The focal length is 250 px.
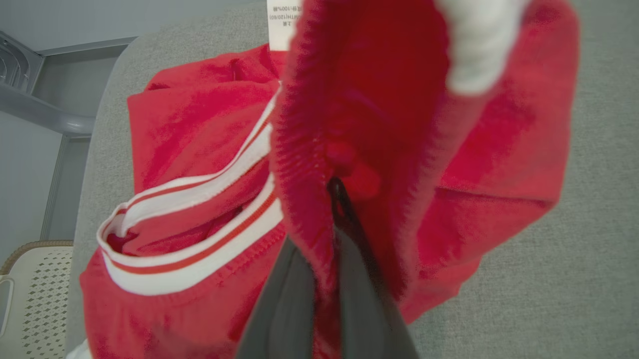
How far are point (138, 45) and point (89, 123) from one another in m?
0.43

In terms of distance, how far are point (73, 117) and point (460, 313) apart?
750 mm

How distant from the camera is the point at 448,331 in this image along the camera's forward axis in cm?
14.1

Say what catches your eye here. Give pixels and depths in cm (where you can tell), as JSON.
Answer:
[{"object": "garment", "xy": [199, 125], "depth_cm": 14.5}, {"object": "pale perforated basket", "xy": [35, 294]}, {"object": "white-and-red striped band", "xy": [199, 261]}]

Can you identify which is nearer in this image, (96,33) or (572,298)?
(572,298)

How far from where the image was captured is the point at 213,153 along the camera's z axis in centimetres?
13.6

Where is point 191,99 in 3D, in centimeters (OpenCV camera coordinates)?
(-7.6, -4.3, 14.5)

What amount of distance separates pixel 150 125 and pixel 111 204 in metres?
0.09

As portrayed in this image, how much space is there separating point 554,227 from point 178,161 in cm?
23.4

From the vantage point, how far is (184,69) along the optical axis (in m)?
0.15

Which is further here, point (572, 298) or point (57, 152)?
point (57, 152)

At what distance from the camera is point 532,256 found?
0.482ft

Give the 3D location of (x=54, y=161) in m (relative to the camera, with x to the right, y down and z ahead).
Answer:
(-0.563, -0.021, 0.494)

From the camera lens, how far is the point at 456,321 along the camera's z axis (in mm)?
142

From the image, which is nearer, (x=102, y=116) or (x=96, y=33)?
(x=102, y=116)

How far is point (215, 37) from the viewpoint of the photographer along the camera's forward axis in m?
0.22

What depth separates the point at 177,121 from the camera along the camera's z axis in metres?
0.14

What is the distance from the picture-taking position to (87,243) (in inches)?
7.33
